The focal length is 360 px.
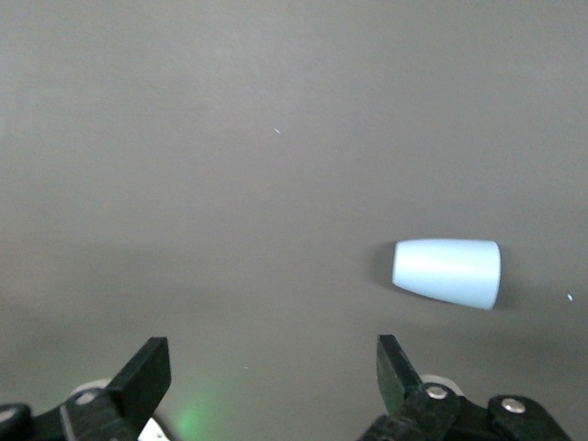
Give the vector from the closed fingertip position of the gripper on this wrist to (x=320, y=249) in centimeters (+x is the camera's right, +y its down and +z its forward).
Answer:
(4.2, -2.9, 31.5)

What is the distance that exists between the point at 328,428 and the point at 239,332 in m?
0.194

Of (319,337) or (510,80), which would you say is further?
(319,337)

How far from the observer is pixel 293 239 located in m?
0.484

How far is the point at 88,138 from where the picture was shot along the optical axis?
20.73 inches

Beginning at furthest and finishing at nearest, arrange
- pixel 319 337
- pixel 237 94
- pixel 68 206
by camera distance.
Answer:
pixel 68 206 > pixel 319 337 > pixel 237 94

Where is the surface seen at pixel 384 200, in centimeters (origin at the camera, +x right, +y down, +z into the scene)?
(11.1, -3.0, 45.0)

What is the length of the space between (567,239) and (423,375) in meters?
0.241

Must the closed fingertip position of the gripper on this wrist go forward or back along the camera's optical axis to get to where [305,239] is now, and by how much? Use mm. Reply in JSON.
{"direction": "forward", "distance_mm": 316}

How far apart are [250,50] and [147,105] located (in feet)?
0.544

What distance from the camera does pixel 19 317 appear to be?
619 millimetres

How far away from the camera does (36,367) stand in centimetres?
63.1

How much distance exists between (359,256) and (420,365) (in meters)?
0.169

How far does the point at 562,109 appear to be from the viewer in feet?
1.286

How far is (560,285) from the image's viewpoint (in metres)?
0.422

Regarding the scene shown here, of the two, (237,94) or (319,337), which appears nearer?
(237,94)

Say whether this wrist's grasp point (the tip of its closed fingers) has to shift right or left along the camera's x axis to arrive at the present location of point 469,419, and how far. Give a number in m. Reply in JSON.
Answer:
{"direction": "right", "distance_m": 0.059}

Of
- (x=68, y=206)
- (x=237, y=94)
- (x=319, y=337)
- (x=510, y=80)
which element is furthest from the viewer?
(x=68, y=206)

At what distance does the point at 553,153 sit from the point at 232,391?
0.538 meters

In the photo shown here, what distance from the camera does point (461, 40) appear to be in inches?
15.80

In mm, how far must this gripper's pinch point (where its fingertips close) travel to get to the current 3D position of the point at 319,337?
353

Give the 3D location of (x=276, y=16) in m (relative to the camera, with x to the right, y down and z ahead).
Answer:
(-0.026, -0.258, 0.440)

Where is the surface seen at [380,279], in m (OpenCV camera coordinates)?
(0.110, 0.073, 0.468)

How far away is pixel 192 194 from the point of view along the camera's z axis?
1.656 ft

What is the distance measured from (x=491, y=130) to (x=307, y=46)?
0.796 ft

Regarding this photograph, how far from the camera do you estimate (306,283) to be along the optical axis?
49.1cm

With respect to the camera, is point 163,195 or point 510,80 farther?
point 163,195
